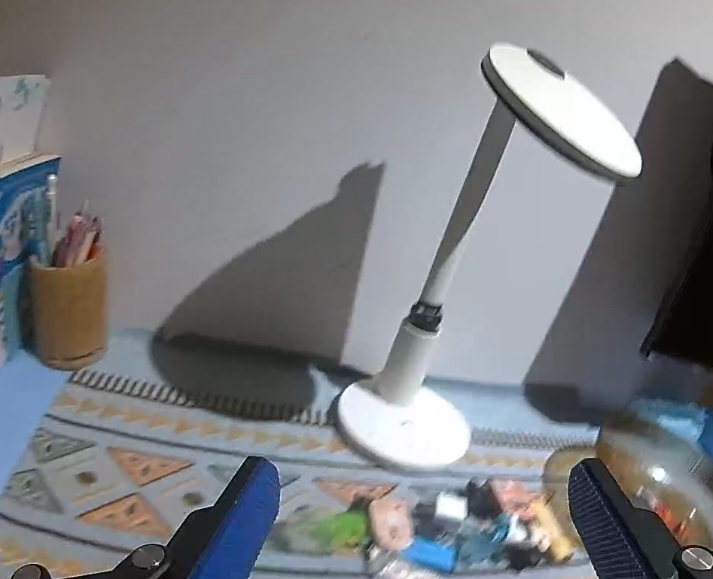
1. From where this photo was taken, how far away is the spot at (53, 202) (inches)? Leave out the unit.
15.9
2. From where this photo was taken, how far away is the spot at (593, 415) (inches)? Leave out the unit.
25.3
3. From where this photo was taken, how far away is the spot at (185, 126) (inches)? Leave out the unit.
18.1
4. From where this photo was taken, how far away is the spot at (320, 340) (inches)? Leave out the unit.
22.8
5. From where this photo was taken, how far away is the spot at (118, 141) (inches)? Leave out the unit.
17.8
